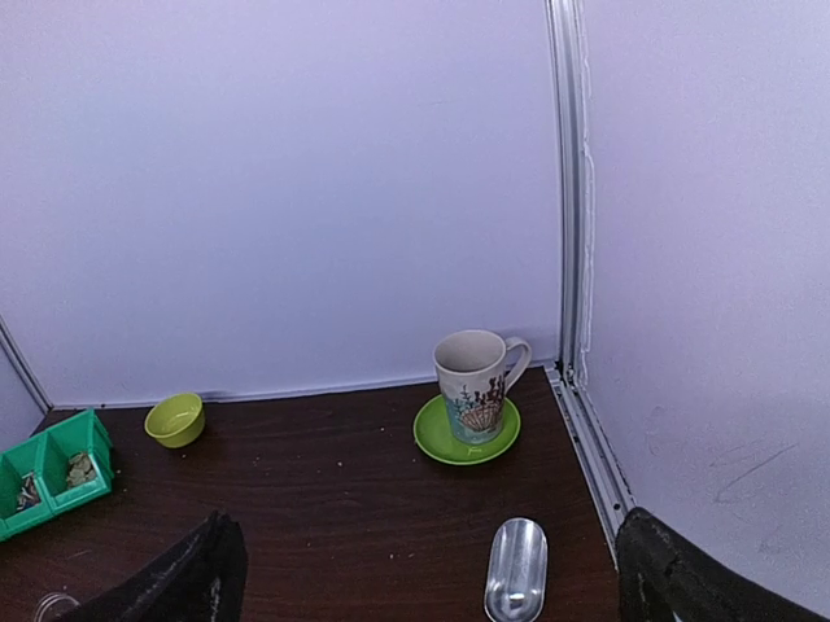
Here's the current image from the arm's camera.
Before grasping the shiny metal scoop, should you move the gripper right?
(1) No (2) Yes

2

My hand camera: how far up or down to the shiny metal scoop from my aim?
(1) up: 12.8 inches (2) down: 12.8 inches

2

